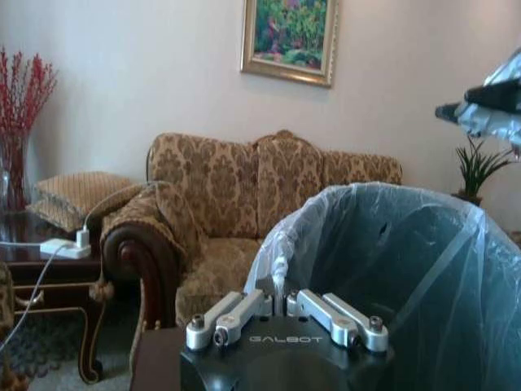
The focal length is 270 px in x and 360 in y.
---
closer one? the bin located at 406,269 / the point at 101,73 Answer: It's the bin located at 406,269.
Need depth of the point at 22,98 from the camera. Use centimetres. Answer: Roughly 167 cm from the viewpoint.
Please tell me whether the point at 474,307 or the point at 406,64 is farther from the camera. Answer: I'd go with the point at 406,64.
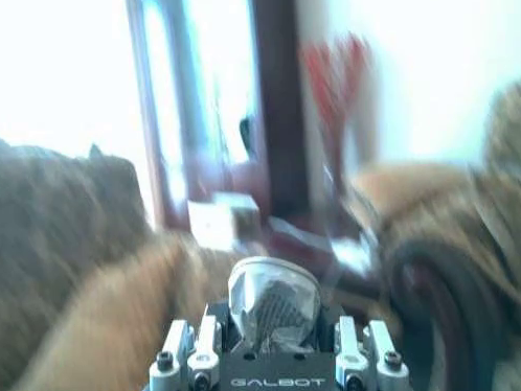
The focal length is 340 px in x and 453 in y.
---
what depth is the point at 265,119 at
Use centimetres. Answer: I'd say 216 cm.
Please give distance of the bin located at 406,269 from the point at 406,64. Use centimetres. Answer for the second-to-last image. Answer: Somewhere around 276 cm.
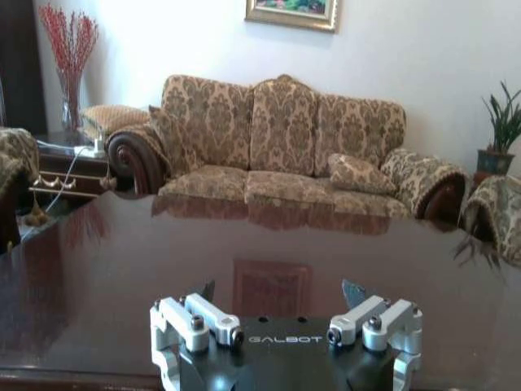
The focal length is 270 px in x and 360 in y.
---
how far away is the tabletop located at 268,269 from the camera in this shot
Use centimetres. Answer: It's 82 cm away.
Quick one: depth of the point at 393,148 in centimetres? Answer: 225 cm, roughly.
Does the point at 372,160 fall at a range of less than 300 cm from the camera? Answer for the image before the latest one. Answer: Yes
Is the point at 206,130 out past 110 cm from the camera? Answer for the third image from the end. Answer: Yes
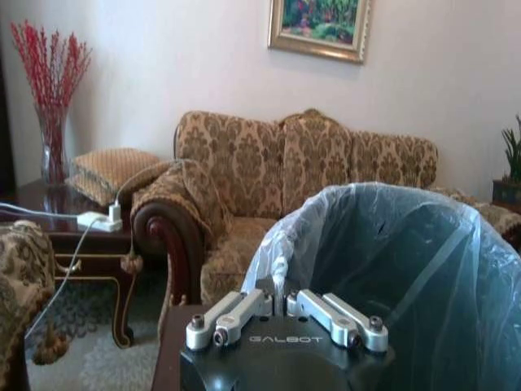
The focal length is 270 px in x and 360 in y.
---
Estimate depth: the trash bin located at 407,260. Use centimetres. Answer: Roughly 29 cm from the viewpoint.
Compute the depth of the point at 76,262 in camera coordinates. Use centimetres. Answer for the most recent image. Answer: Estimated at 129 cm.
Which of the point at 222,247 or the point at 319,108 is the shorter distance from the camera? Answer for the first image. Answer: The point at 222,247 is in front.
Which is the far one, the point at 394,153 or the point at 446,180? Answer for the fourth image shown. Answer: The farther one is the point at 446,180.
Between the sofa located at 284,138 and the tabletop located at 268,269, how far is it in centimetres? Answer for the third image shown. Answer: Approximately 152 cm.
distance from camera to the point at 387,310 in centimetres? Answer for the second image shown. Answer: Maybe 114 cm.
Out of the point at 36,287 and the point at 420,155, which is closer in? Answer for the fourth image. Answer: Should be the point at 36,287.
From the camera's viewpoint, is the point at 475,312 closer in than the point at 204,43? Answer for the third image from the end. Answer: Yes
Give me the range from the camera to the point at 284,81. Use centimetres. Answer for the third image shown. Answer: About 230 cm from the camera.
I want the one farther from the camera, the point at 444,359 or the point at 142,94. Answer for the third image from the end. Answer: Farther: the point at 142,94
